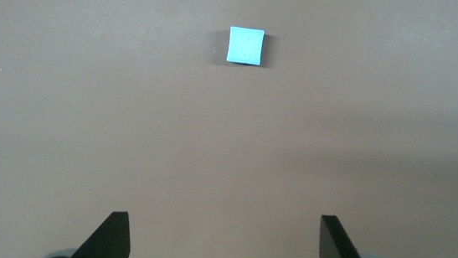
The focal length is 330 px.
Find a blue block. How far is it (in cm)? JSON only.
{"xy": [245, 46], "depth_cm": 57.7}
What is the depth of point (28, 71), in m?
0.648
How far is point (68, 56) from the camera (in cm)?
64.1
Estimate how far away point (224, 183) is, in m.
0.674
